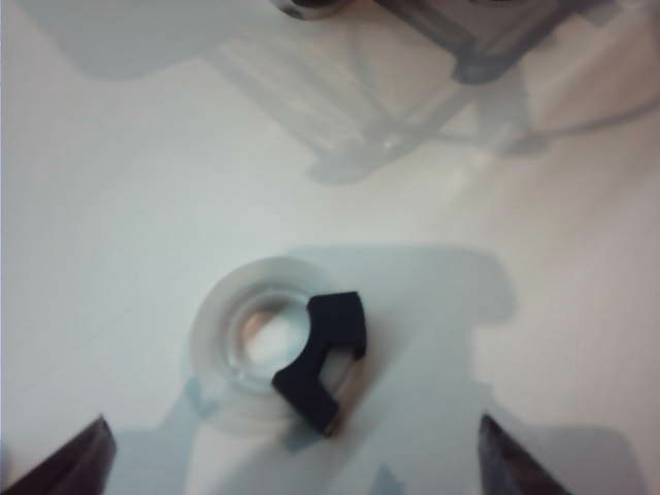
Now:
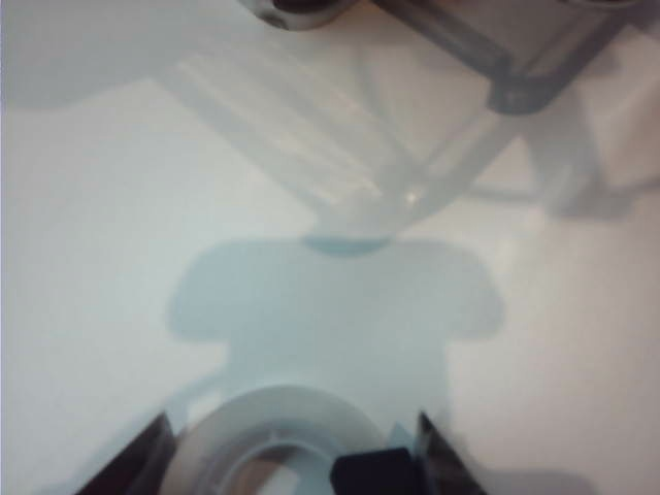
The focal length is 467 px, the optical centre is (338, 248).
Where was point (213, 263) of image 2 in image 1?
[243, 187]
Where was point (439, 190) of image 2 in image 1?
[409, 138]
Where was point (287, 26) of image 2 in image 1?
[302, 17]
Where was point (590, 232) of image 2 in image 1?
[521, 170]
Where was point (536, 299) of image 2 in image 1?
[474, 215]
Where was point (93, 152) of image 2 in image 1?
[159, 110]
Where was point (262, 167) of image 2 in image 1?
[279, 121]
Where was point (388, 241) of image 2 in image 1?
[368, 174]
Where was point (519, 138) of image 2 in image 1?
[474, 101]
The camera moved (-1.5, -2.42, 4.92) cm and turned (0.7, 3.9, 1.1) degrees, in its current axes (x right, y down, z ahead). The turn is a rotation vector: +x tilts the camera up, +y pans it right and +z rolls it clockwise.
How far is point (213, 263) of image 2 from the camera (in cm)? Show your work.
Match in image 1: (243, 187)
Lens distortion: small
With the camera's turn undone = (243, 187) rotated by (-0.7, -3.9, -1.1) degrees = (208, 194)
Parallax in y = 194 - 263 = -69 px
Pixels from centre = 194 - 248 = -54 px
Depth = (focal length * move down - pixels from centre * move ahead) / parallax = (467 * (-2.42) - (-54) * 4.92) / (-69) = (-1130.14 - (-265.68)) / (-69) = -864.46 / (-69) = 12.5 cm
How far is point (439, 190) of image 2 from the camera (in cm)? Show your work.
Match in image 1: (409, 138)
Lens distortion: small
With the camera's turn undone = (409, 138) rotated by (-0.7, -3.9, -1.1) degrees = (375, 144)
Parallax in x = 375 - 439 = -64 px
Pixels from centre = 375 - 338 = 37 px
Depth = (focal length * move right - pixels from centre * move ahead) / parallax = (467 * (-1.5) - 37 * 4.92) / (-64) = (-700.5 - 182.04) / (-64) = -882.54 / (-64) = 13.8 cm
